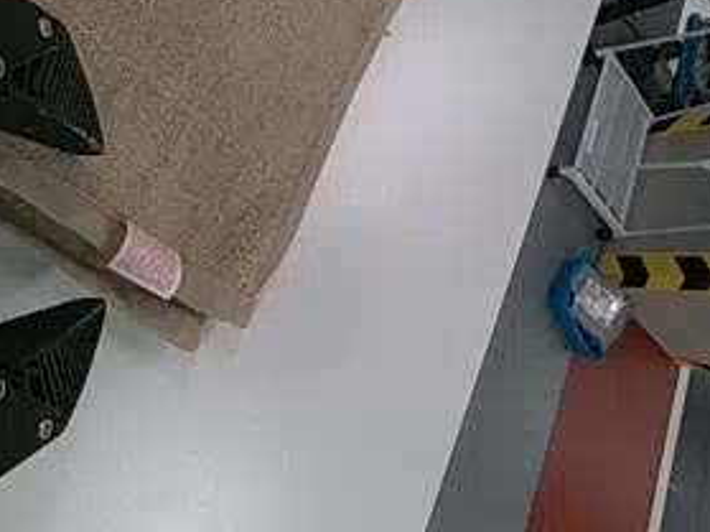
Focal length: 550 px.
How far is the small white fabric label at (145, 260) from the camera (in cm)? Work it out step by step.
Actual size ≈ 2.5 cm
Opposite edges: (120, 247), (178, 279)
Size in the image = sqrt((178 - 120)^2 + (279 - 247)^2) = 66 px
Depth = focal length * actual size / size in the image = 550 * 2.5 / 66 = 20.8 cm
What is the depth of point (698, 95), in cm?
213.9
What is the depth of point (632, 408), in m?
2.136
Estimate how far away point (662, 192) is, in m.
1.973
